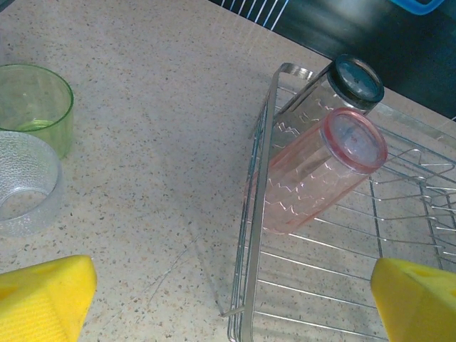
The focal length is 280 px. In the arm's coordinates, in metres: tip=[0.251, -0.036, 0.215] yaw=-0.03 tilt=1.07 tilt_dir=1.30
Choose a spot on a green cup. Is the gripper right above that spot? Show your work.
Green cup: at (36, 100)
Where the gripper would land: (146, 312)
Gap right in the image ~ -0.144 m
Gap up in the image ~ 0.184 m
Image right, in the arm's axes = (cos(yaw), sin(yaw)) = (cos(-0.03), sin(-0.03)) = (1.000, -0.030)
Image up, in the arm's axes = (-sin(yaw), cos(yaw)) = (0.030, 1.000)
Move = gap right * image right + gap up * image up = -0.144 * (1.000, -0.030) + 0.184 * (0.030, 1.000) = (-0.138, 0.188) m
Goal = tip + move = (0.251, -0.036) + (-0.138, 0.188) = (0.113, 0.152) m
Length of the move = sqrt((-0.138)**2 + 0.188**2) = 0.233 m
Lined up (within 0.02 m)? 0.233 >= 0.02, so no
